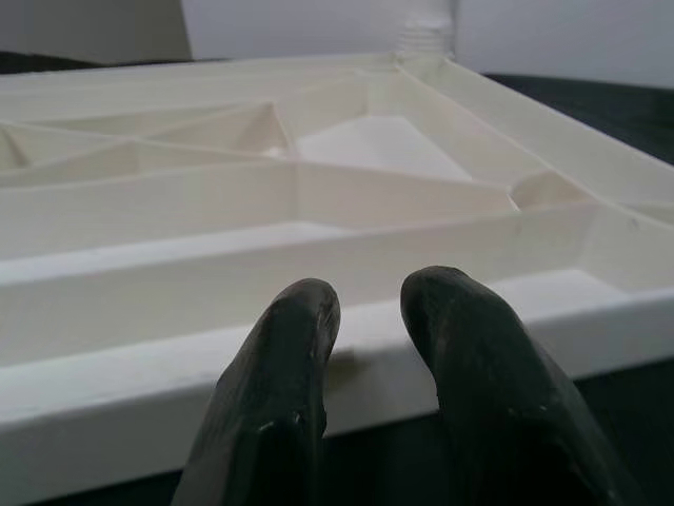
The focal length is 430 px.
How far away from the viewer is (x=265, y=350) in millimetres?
66

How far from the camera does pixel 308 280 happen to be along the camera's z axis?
3.60 inches

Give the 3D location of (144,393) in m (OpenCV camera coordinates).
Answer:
(-0.041, 0.031, 0.091)

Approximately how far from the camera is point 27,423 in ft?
0.288

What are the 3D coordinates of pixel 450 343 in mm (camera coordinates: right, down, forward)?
(19, 16, 71)

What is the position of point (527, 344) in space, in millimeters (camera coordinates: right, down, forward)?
(30, 15, 67)

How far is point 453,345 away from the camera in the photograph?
0.232 ft

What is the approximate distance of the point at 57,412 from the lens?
92mm

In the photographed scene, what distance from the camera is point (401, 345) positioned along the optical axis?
101mm

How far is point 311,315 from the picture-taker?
7.4 cm

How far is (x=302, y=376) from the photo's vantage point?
6.4cm

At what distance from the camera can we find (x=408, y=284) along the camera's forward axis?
9.9cm
